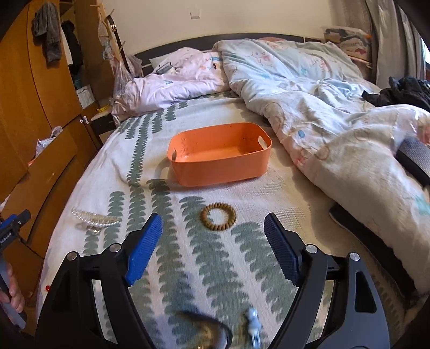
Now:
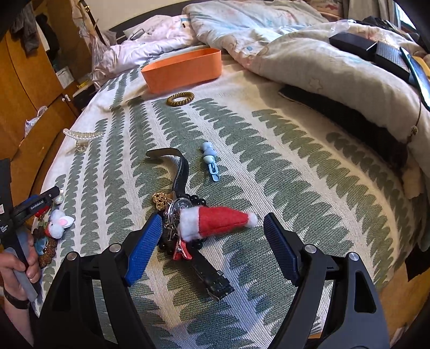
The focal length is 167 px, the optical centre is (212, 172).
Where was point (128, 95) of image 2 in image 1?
[149, 163]
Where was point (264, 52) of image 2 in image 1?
[324, 156]
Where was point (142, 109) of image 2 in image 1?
[168, 210]
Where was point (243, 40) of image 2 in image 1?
[292, 115]
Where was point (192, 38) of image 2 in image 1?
[223, 84]
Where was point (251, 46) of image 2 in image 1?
[303, 130]
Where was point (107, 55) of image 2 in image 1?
[129, 89]
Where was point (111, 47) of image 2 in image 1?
[135, 81]
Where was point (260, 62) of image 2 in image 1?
[317, 169]
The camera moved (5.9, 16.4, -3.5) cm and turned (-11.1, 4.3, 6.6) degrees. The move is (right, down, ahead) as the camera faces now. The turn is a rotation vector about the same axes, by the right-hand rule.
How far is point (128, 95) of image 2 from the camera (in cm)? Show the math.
Same point in image 1: (149, 163)
Lens distortion: too large to triangulate
Depth by eye ~ 46.1 cm
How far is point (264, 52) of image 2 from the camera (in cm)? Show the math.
Same point in image 1: (324, 156)
Lens distortion: too large to triangulate
Depth by eye ~ 28.3 cm
